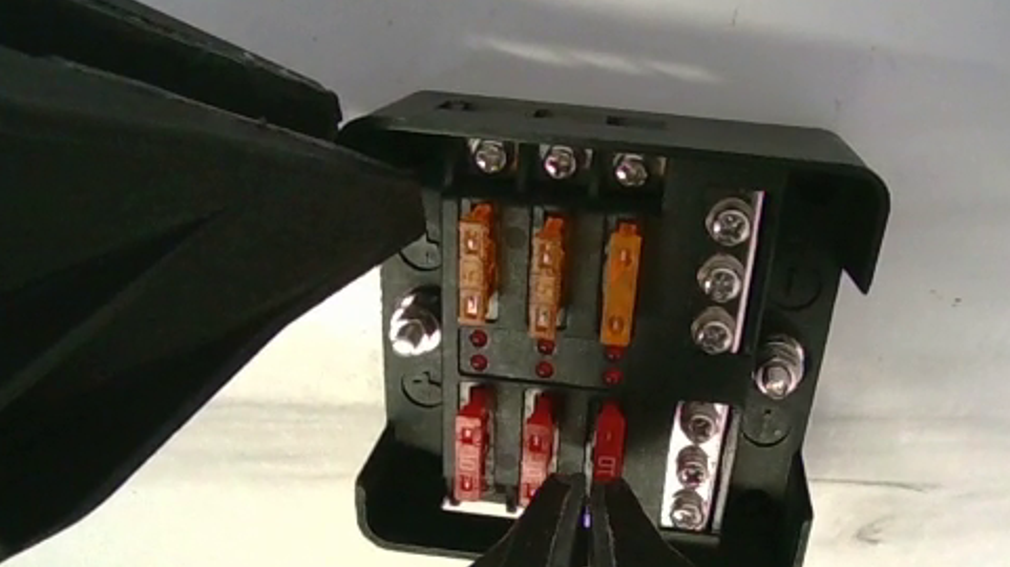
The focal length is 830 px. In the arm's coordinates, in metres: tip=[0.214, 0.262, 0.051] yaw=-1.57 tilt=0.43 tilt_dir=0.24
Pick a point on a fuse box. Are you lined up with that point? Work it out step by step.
Fuse box: pixel (609, 303)
Going straight down, the gripper lands at: (575, 468)
Error right in the image ≈ 0.007 m
Error up in the image ≈ 0.035 m
Image right, in the arm's axes = (cos(yaw), sin(yaw)) = (cos(-1.57), sin(-1.57)) = (0.001, -1.000)
Image up, in the arm's axes = (-sin(yaw), cos(yaw)) = (1.000, 0.001)
Move = error right × image right + error up × image up = 0.007 × (0.001, -1.000) + 0.035 × (1.000, 0.001) = (0.035, -0.007) m
Goal = tip + move = (0.214, 0.262) + (0.035, -0.007) = (0.249, 0.255) m
Length of the move = √(0.035² + (-0.007)²) = 0.036 m
Lined up (within 0.02 m)? 0.036 ≥ 0.02, so no
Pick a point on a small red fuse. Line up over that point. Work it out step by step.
Small red fuse: pixel (471, 421)
Going straight down, the gripper lands at: (575, 468)
Error right in the image ≈ -0.018 m
Error up in the image ≈ 0.013 m
Image right, in the arm's axes = (cos(yaw), sin(yaw)) = (cos(-1.57), sin(-1.57)) = (0.001, -1.000)
Image up, in the arm's axes = (-sin(yaw), cos(yaw)) = (1.000, 0.001)
Move = error right × image right + error up × image up = -0.018 × (0.001, -1.000) + 0.013 × (1.000, 0.001) = (0.013, 0.018) m
Goal = tip + move = (0.214, 0.262) + (0.013, 0.018) = (0.227, 0.280) m
Length of the move = √(0.013² + 0.018²) = 0.022 m
Lined up before moving (within 0.02 m)? 0.022 ≥ 0.02, so no
